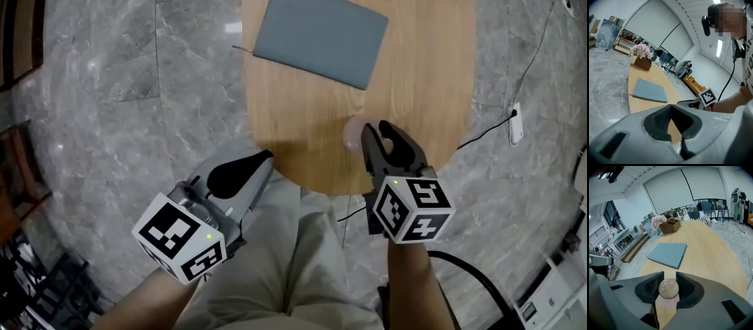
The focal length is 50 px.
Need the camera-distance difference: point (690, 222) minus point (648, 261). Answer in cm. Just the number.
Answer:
27.9
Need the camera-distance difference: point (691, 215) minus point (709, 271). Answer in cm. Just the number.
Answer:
138.5
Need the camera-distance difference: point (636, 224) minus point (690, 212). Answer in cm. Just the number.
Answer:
74.4
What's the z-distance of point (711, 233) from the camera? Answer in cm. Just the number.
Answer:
26.7
